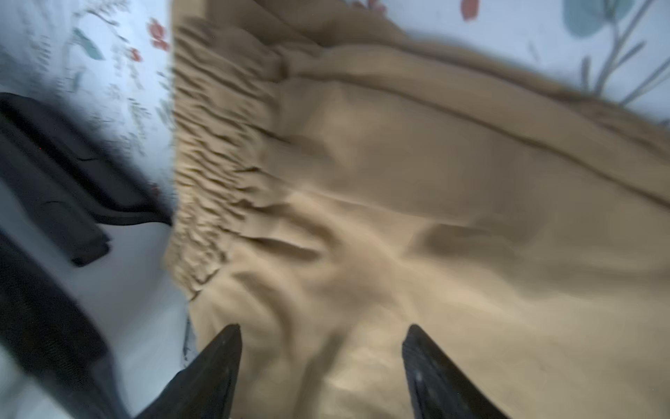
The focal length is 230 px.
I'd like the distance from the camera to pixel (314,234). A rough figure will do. 12 cm
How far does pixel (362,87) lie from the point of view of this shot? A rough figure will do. 10 cm
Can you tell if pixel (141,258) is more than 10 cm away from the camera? yes
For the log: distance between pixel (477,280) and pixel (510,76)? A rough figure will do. 8 cm
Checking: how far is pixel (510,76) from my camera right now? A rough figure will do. 8 cm
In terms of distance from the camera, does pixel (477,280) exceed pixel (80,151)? no
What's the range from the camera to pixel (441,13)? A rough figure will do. 8 cm
